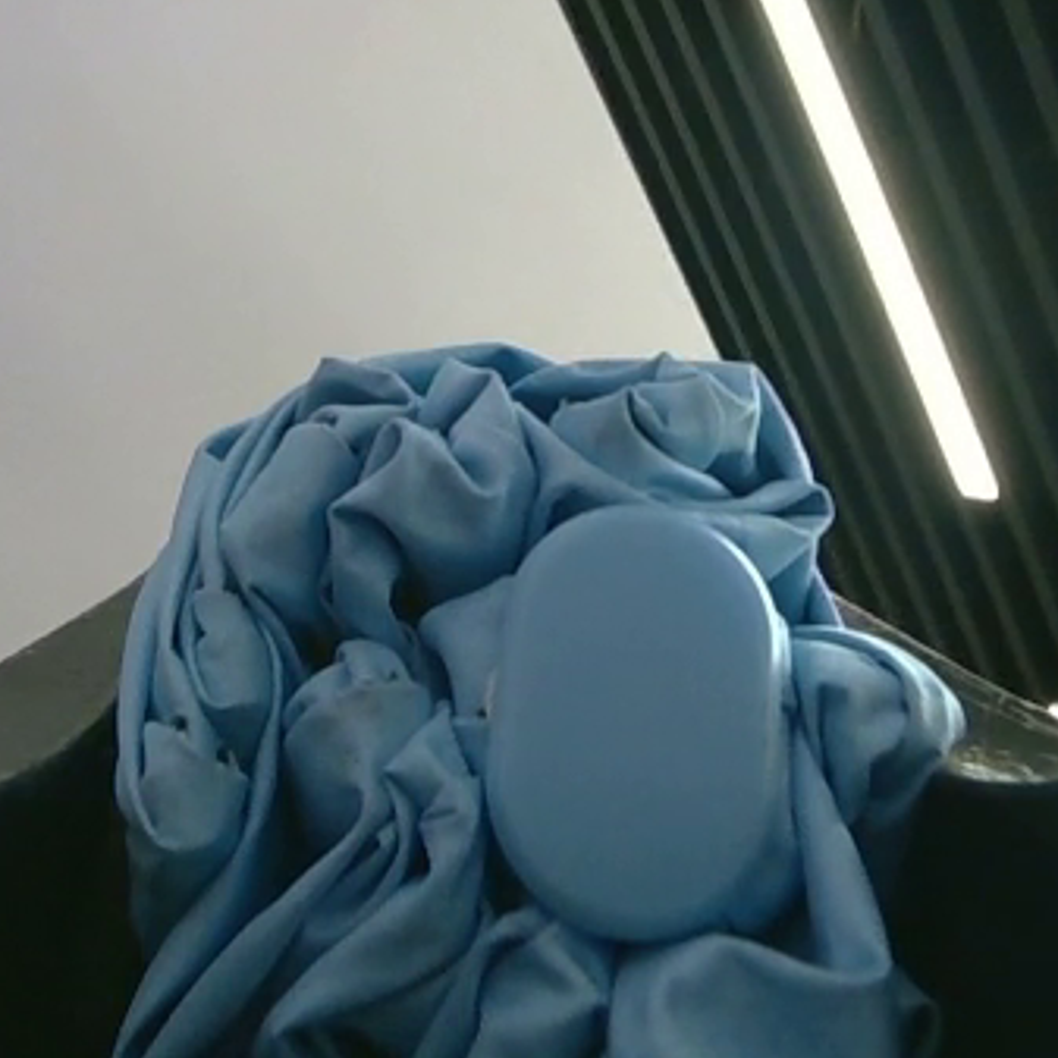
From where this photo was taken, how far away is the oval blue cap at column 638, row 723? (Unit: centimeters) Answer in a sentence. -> Looking through the camera, the oval blue cap at column 638, row 723 is about 7.7 centimeters away.
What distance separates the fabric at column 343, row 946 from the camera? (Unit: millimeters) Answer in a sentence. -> Measured from the camera, the fabric at column 343, row 946 is 73 millimeters away.
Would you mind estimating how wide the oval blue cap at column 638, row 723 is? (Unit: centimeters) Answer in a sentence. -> The true width of the oval blue cap at column 638, row 723 is 1.9 centimeters.
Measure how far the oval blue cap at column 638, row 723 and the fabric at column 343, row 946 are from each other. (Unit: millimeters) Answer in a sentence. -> A straight line from the oval blue cap at column 638, row 723 to the fabric at column 343, row 946 would be 22 millimeters long.
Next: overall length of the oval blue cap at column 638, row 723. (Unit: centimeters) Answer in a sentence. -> Judging from the image, the oval blue cap at column 638, row 723 is about 2.7 centimeters long.
